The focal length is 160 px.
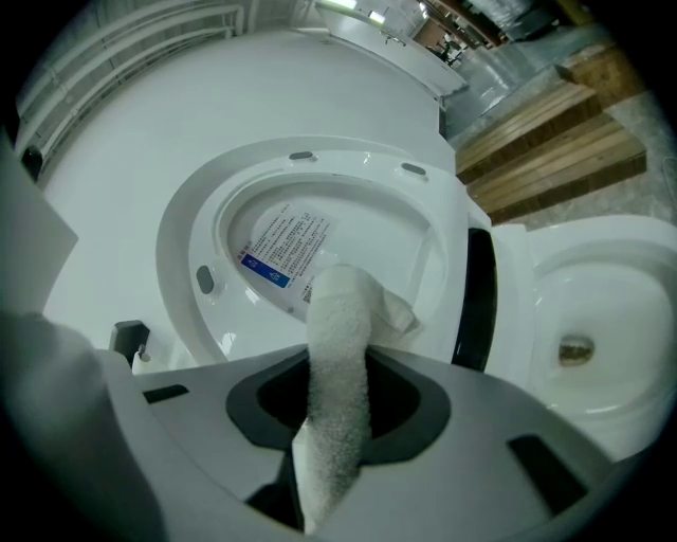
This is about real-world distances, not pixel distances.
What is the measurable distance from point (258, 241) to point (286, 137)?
0.666 ft

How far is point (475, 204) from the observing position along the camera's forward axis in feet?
0.768

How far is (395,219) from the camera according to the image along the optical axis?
27.8 cm

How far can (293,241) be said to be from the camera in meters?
0.237

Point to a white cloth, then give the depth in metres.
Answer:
(339, 350), 0.089 metres

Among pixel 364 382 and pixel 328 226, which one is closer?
pixel 364 382

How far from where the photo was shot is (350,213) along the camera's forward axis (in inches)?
10.52

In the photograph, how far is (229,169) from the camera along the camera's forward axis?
24.9 centimetres

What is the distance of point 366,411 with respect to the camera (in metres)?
0.075

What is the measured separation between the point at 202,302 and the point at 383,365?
7.45 inches

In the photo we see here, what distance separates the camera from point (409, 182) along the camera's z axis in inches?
8.08

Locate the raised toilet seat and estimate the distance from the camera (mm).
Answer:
(190, 242), 174 mm

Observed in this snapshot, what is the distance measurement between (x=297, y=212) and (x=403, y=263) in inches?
7.68

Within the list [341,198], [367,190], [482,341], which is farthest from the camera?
[341,198]

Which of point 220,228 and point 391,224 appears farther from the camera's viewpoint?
point 391,224

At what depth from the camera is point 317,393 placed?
8.0 cm

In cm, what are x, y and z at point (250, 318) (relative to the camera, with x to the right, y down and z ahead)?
(-8.7, 4.9, 14.0)

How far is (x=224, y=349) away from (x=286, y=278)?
0.387ft

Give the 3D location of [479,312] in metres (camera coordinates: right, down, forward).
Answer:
(0.192, 0.062, 0.175)
